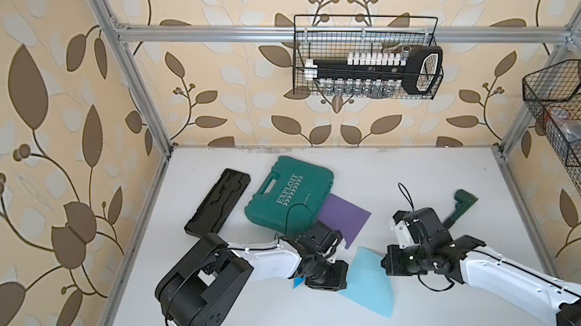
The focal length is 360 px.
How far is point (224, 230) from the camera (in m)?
1.029
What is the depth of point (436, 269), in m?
0.656
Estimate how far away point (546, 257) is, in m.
1.009
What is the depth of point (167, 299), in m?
0.497
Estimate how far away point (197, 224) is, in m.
1.015
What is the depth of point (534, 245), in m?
1.002
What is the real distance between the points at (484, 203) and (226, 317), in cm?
86.1
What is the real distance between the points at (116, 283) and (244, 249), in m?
0.619
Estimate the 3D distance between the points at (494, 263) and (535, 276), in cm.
6.3
